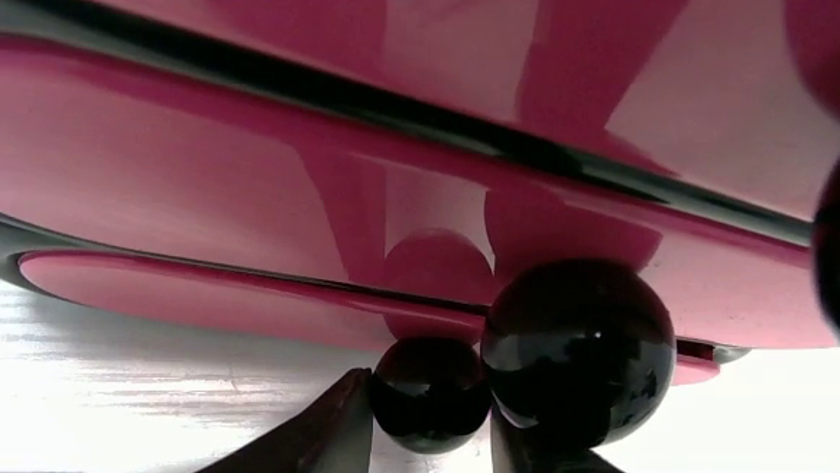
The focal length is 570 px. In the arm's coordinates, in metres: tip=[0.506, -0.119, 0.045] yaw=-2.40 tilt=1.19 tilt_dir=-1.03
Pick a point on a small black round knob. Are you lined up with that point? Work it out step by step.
Small black round knob: pixel (428, 392)
Spot straight below the gripper: (431, 384)
Error right in the picture ≈ -0.010 m
Error up in the picture ≈ -0.005 m
Picture right, in the arm's axes = (cos(yaw), sin(yaw)) = (cos(-2.40), sin(-2.40)) = (-0.737, -0.675)
Picture up, in the arm's axes = (-sin(yaw), cos(yaw)) = (0.675, -0.737)
Move = error right * picture right + error up * picture up = -0.010 * (-0.737, -0.675) + (-0.005) * (0.675, -0.737) = (0.004, 0.010) m
Target = tip + move = (0.506, -0.119) + (0.004, 0.010) = (0.510, -0.109) m
Length of the move = sqrt(0.004^2 + 0.010^2) = 0.011 m
Lined up (within 0.02 m)? 0.011 < 0.02, so yes
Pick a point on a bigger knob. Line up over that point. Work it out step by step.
Bigger knob: pixel (579, 350)
Spot straight below the gripper: (431, 384)
Error right in the picture ≈ -0.008 m (measured in the arm's xy plane; from this camera angle, the point appears right of the landing spot)
Error up in the picture ≈ -0.005 m (measured in the arm's xy plane; from this camera angle, the point appears above the landing spot)
Picture right, in the arm's axes = (cos(yaw), sin(yaw)) = (cos(-2.40), sin(-2.40)) = (-0.737, -0.675)
Picture up, in the arm's axes = (-sin(yaw), cos(yaw)) = (0.675, -0.737)
Move = error right * picture right + error up * picture up = -0.008 * (-0.737, -0.675) + (-0.005) * (0.675, -0.737) = (0.003, 0.009) m
Target = tip + move = (0.506, -0.119) + (0.003, 0.009) = (0.509, -0.110) m
Length of the move = sqrt(0.003^2 + 0.009^2) = 0.009 m
Already lined up (within 0.02 m)? 0.009 < 0.02, so yes
